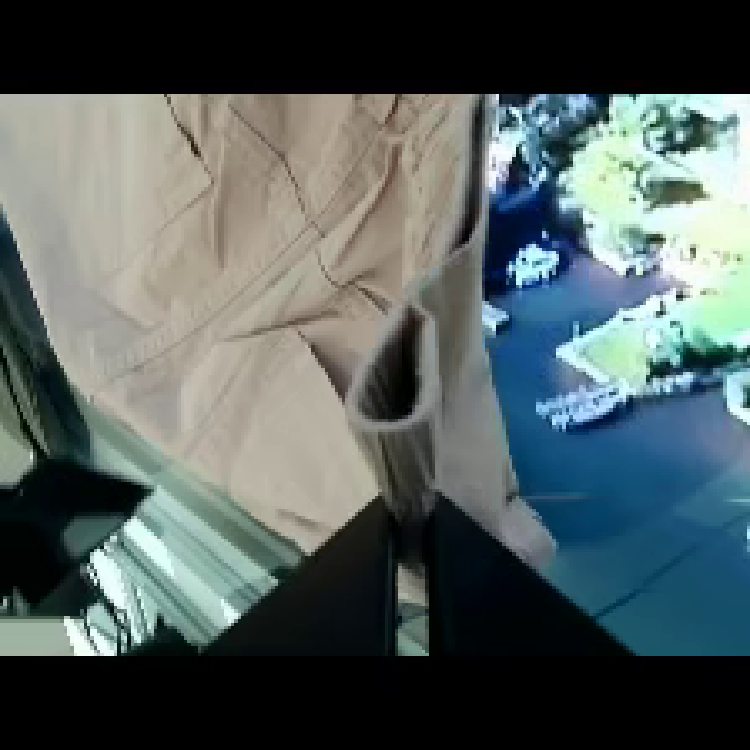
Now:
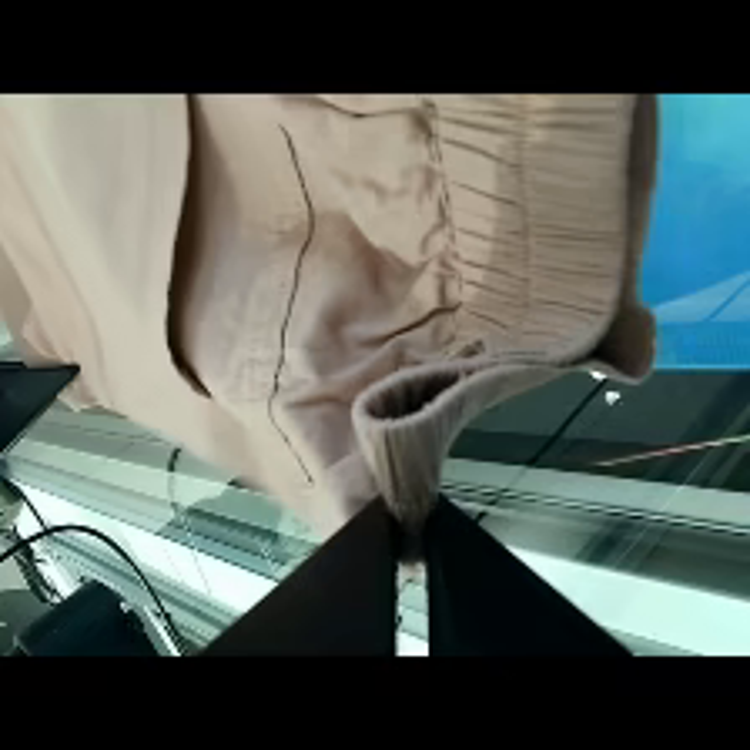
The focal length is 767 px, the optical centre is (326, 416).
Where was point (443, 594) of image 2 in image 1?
on the gripper
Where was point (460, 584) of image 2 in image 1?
on the gripper
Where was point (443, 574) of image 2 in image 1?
on the gripper
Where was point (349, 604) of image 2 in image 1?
on the gripper
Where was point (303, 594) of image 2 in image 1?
on the gripper
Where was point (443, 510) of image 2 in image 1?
on the gripper
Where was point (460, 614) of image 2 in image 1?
on the gripper
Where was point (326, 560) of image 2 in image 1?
on the gripper
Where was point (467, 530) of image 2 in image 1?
on the gripper
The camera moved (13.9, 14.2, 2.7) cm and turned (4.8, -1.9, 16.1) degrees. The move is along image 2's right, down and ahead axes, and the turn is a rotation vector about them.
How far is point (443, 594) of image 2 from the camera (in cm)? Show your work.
In image 1: it moves with the camera, so can't triangulate
Estimated depth ~ 12.2 cm
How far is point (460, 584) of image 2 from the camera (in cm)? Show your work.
In image 1: it moves with the camera, so can't triangulate
Estimated depth ~ 11.8 cm
